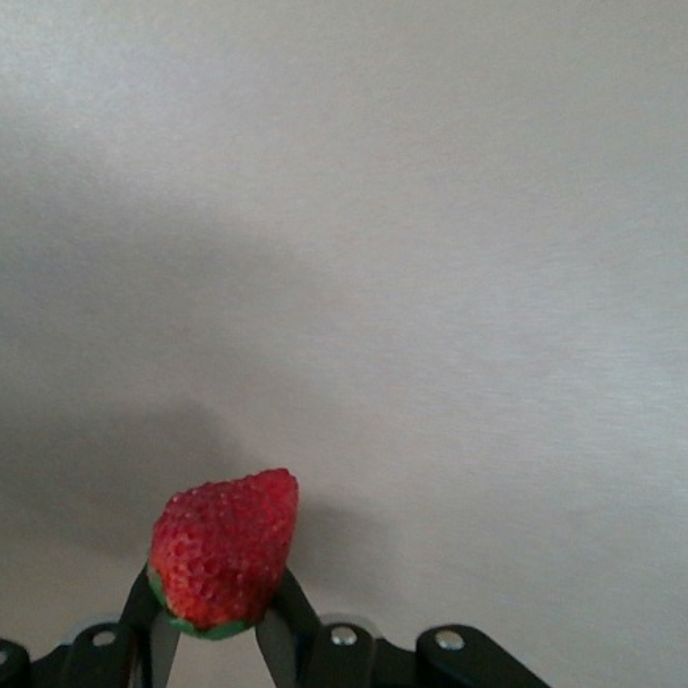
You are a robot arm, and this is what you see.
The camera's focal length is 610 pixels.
Teleop here, how wide is the strawberry so I can set the jaws? No need to be exact.
3 cm

Give the depth of the strawberry relative to the camera. No need to be exact.
13 cm

